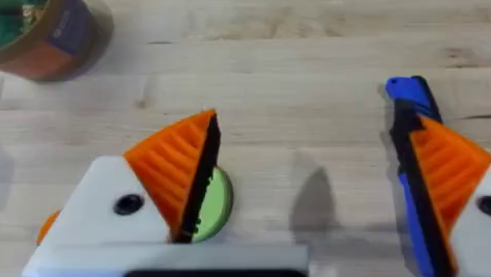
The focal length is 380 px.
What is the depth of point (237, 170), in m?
0.423
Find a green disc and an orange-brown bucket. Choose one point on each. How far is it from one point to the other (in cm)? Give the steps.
Green disc: pixel (217, 203), depth ≈ 39.4 cm
Orange-brown bucket: pixel (49, 51), depth ≈ 43.4 cm
Offset across the image ≈ 26.0 cm
Depth offset = 43.4 − 39.4 = 4.0 cm
Distance = √(offset across the image² + depth offset²) = √(26.0² + 4.0²) = 26.3 cm
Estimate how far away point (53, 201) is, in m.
0.437
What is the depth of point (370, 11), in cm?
46.8
